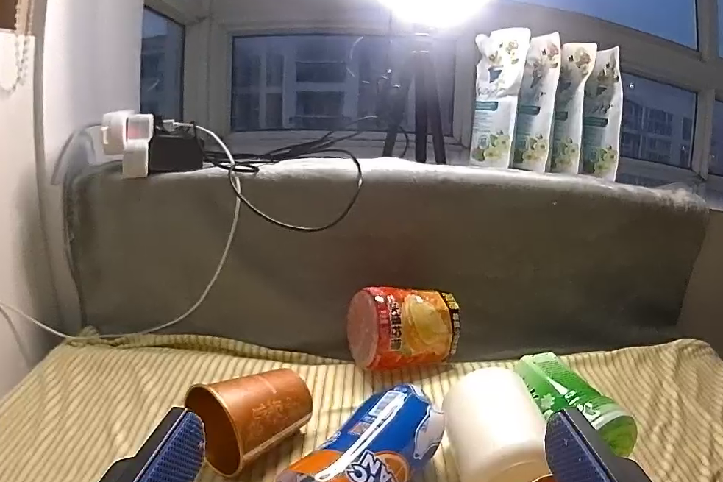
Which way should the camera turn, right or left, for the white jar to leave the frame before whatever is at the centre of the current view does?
left
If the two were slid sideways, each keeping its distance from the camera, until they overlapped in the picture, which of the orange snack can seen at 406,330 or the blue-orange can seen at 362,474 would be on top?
the blue-orange can
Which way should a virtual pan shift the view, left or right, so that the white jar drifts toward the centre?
right
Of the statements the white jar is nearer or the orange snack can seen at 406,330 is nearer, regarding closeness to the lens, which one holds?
the white jar is nearer
